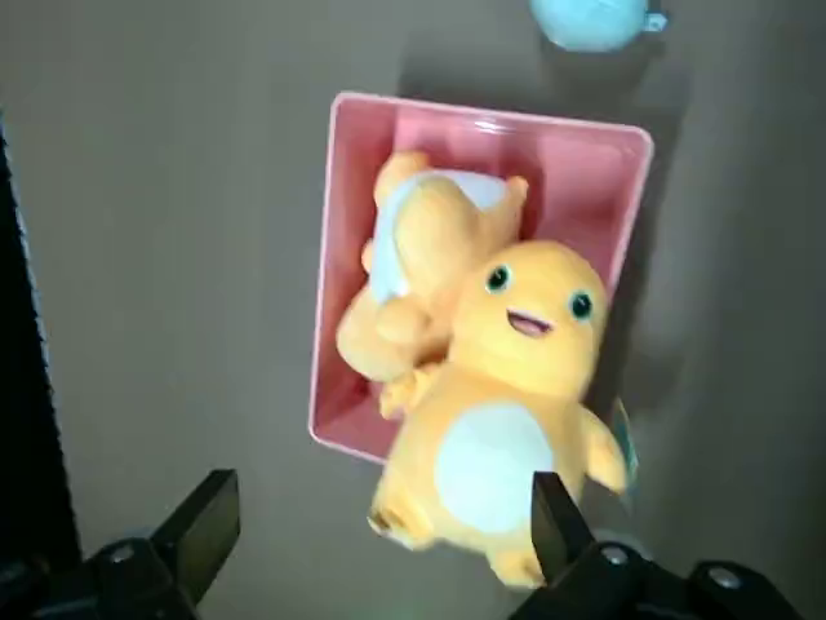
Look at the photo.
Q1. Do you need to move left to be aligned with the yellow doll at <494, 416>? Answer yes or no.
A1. No.

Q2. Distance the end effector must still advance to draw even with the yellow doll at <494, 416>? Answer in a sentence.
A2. Moving straight along its axis, the tool tip reaches the level of the yellow doll at <494, 416> after 7.0 in.

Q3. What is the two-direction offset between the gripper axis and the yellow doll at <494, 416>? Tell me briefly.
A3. Shift 2.3 in to the right and 1.5 in down.

